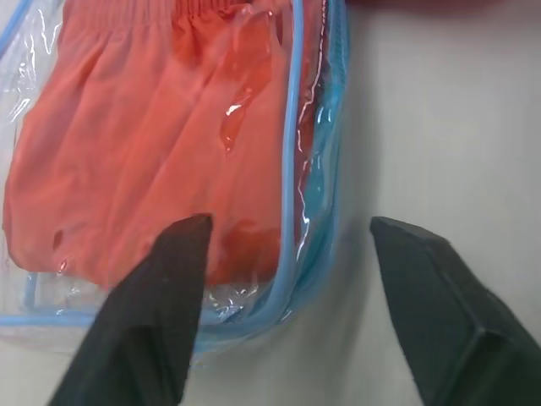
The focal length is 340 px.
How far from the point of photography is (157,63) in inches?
5.65

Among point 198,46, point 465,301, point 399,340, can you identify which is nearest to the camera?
point 465,301

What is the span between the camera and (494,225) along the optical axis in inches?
3.45

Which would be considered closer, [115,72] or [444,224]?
[444,224]

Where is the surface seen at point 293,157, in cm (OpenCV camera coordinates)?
(0.7, -1.4, 9.9)

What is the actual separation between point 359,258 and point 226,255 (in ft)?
0.133

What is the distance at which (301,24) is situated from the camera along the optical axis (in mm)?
104

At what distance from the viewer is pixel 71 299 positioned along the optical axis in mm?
144

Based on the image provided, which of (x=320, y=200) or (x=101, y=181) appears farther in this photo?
(x=101, y=181)

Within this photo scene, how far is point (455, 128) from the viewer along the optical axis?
10.2cm

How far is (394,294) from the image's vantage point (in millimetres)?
91

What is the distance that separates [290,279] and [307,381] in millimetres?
34

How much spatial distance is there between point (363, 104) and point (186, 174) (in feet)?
0.220

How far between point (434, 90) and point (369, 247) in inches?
2.18

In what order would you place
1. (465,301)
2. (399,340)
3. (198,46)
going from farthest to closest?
(198,46), (399,340), (465,301)

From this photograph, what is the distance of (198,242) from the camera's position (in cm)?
8.4

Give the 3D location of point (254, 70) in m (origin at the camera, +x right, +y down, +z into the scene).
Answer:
(-0.005, -0.047, 0.116)

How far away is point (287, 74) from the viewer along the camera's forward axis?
0.354 feet

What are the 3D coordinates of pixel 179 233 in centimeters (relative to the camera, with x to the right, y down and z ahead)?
(-2.3, 0.7, 8.3)

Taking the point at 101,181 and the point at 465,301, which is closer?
the point at 465,301

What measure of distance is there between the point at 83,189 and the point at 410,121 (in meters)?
0.133

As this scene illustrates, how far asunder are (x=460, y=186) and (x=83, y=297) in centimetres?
14.9

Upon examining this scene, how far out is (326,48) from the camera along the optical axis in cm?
10.6
